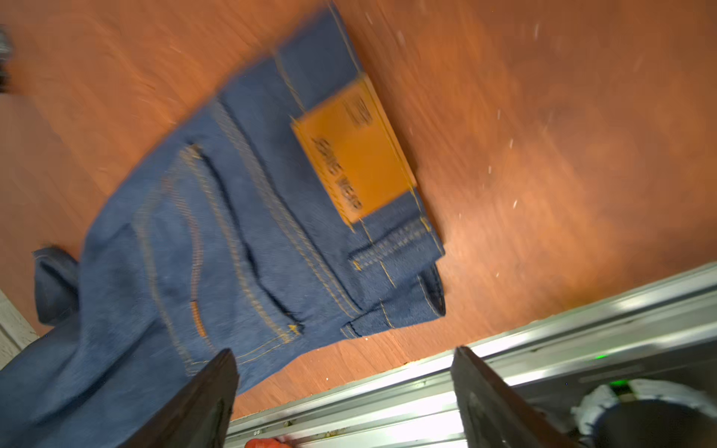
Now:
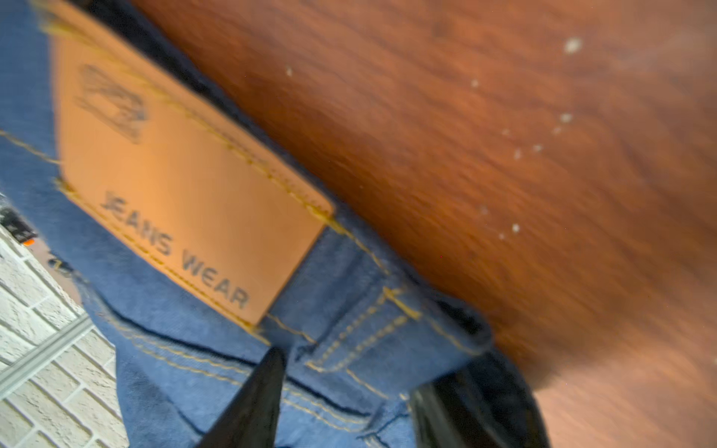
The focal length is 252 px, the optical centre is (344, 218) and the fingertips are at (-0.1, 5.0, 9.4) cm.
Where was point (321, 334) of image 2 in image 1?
[378, 237]
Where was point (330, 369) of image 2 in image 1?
[372, 261]
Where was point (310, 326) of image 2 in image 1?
[375, 232]
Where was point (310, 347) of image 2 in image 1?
[369, 244]
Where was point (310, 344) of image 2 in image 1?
[370, 243]
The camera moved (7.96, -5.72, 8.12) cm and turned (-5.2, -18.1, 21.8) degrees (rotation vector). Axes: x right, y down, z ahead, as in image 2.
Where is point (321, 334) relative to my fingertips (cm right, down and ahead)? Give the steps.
In image 1: (378, 237)
Lens distortion: small
Corrected for the turn = (378, 237) rotated by (5.2, 18.1, -21.8) degrees = (464, 184)
Disparity in y = 184 − 334 = -150 px
Pixels from centre = 184 − 218 = -34 px
Depth = (focal length × move down − pixels from centre × move ahead) / disparity = (252 × (-5.72) − (-34) × 8.12) / (-150) = (-1441.44 − (-276.08)) / (-150) = -1165.36 / (-150) = 7.8 cm
Right of the camera ≈ -0.7 cm
Down from the camera ≈ 3.3 cm
From the fingertips = (right, down, depth) − fingertips = (-0.7, 3.3, 7.8) − (-0.1, 5.0, 9.4) = (-0.6, -1.7, -1.6) cm
Between the fingers? no
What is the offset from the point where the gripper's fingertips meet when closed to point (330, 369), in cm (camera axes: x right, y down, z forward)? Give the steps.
In image 1: (372, 261)
Lens distortion: small
Corrected for the turn = (372, 261) rotated by (5.2, 18.1, -21.8) degrees = (467, 211)
Disparity in y = 211 − 369 = -158 px
Pixels from centre = 211 − 218 = -7 px
Depth = (focal length × move down − pixels from centre × move ahead) / disparity = (252 × (-5.72) − (-7) × 8.12) / (-158) = (-1441.44 − (-56.84)) / (-158) = -1384.6 / (-158) = 8.8 cm
Right of the camera ≈ -0.5 cm
Down from the camera ≈ 4.9 cm
From the fingertips = (right, down, depth) − fingertips = (-0.5, 4.9, 8.8) − (-0.1, 5.0, 9.4) = (-0.4, -0.1, -0.6) cm
Between the fingers? yes
